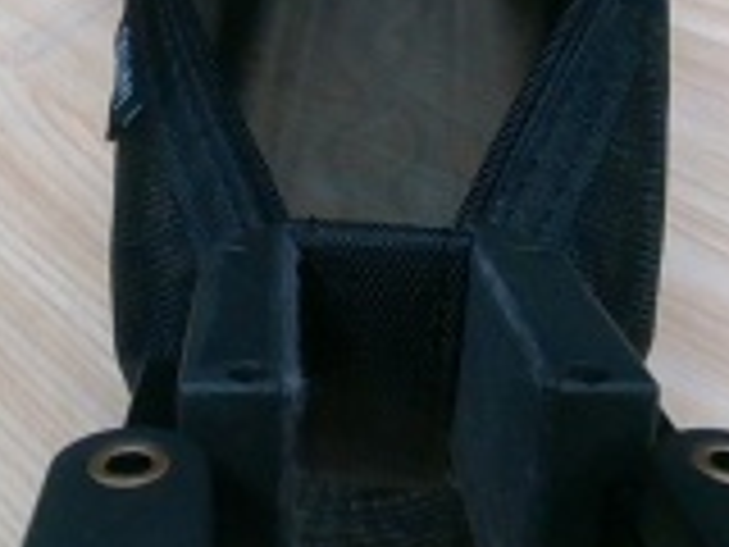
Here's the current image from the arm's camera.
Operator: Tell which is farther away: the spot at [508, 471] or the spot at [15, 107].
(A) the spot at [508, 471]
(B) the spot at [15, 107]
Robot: (B)
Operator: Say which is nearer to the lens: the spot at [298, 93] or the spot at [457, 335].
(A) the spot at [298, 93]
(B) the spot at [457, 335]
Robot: (B)
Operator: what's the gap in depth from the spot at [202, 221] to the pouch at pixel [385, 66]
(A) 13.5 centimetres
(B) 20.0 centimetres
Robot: (A)
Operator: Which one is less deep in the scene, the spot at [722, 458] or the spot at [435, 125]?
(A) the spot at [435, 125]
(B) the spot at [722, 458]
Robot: (B)
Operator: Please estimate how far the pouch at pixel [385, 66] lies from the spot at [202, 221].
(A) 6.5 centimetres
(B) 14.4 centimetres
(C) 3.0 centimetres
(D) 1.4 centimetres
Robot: (B)
